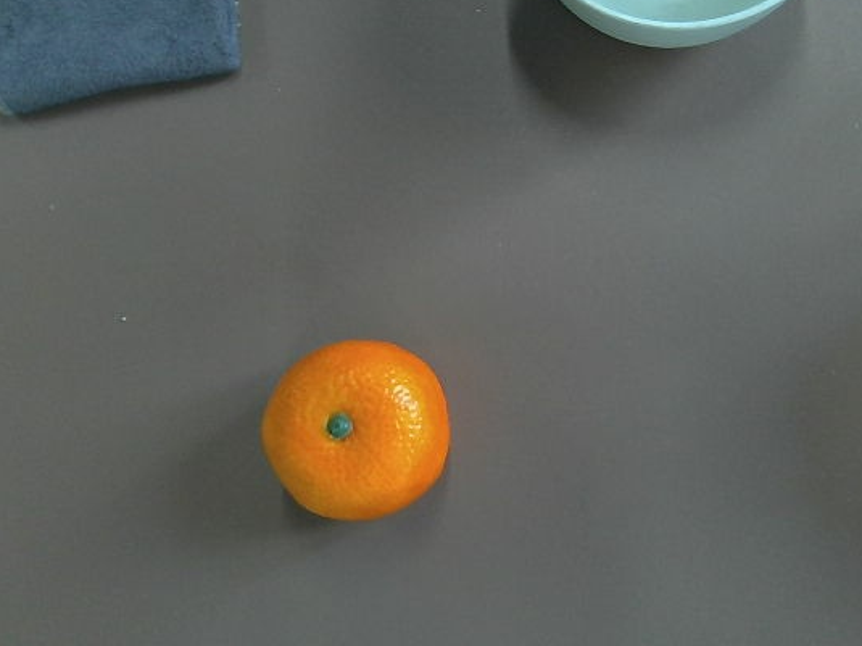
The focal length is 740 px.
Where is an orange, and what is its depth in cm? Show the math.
Position in the image: (356, 416)
Edges: (261, 430), (448, 430)
Apparent span = 448 - 261 = 187 px
Physical span ≈ 7.1 cm
Distance = focal length * physical span / apparent span = 740 * 7.1 / 187 = 28.1 cm
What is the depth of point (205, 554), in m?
0.33
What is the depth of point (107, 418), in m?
0.34
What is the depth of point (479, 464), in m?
0.32
